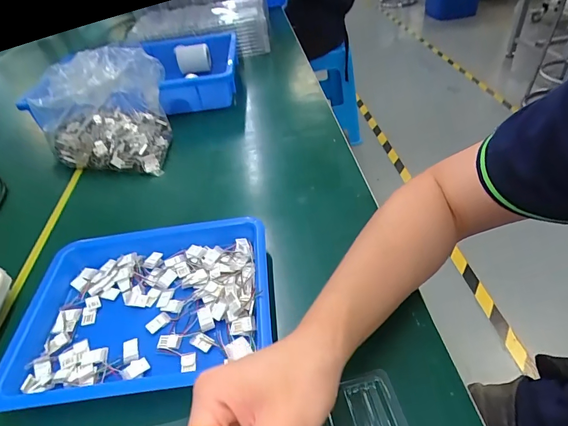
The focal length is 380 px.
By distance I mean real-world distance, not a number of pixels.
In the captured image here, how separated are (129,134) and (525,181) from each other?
506 millimetres

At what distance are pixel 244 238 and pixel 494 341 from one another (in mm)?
989

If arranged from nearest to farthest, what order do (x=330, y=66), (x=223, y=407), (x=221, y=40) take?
(x=223, y=407) → (x=221, y=40) → (x=330, y=66)

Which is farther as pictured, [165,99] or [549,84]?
[549,84]

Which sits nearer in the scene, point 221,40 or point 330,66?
point 221,40

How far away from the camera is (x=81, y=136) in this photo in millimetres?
579

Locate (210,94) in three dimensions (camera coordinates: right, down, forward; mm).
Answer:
(-125, -201, 639)

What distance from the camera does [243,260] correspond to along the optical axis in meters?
0.366

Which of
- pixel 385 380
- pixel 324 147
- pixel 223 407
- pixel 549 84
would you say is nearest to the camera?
pixel 223 407

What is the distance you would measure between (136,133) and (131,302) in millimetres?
301

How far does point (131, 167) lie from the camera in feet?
1.750

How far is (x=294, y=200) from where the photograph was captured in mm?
453

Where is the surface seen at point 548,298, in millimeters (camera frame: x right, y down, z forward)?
(642, 206, 917)

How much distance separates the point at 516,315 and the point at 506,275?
0.113 m

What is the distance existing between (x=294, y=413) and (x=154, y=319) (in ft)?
0.609

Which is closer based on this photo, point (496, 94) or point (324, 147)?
point (324, 147)

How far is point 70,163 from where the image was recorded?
1.835ft

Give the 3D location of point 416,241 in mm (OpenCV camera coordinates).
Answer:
(112, 24, 321)

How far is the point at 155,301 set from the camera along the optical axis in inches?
13.88

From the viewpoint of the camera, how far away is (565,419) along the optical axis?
349 millimetres

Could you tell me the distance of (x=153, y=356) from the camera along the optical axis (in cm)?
31.1

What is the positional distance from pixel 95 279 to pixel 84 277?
1.6cm

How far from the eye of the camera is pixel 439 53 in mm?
2487
